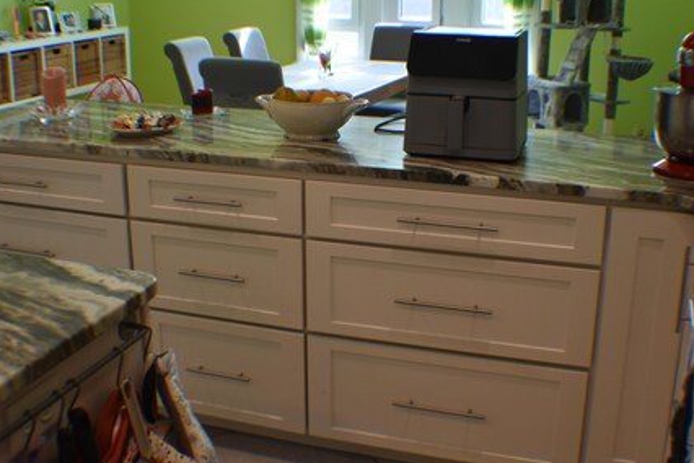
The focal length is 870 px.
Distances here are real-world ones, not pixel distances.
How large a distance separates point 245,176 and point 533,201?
75 cm

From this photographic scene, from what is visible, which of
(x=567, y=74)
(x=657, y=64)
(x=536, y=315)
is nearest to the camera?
(x=536, y=315)

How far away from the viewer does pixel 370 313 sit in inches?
91.0

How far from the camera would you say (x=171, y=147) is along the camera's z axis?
7.88ft

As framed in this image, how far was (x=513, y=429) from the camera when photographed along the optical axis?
228 cm

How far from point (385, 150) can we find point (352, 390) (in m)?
0.66

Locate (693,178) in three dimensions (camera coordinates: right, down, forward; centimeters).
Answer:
(83, -13, 209)

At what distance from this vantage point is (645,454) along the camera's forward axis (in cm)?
220

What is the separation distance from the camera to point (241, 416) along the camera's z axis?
2.53m

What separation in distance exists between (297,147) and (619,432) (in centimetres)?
114

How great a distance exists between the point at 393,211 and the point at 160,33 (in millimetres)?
5684

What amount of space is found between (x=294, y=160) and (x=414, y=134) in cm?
32

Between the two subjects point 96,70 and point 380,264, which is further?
point 96,70

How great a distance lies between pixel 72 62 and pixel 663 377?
5240 mm

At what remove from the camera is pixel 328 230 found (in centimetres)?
228

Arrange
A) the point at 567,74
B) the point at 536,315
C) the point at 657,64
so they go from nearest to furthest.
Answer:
the point at 536,315 → the point at 567,74 → the point at 657,64

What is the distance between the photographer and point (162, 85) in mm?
7454

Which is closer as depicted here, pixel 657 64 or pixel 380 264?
pixel 380 264

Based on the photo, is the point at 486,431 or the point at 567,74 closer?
the point at 486,431

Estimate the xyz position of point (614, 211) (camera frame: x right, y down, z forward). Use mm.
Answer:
(632, -48, 2052)

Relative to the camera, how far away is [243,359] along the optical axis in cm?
248

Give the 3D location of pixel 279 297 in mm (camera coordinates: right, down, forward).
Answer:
(-184, 180, 2376)

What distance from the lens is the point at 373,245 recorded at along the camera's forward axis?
226 cm
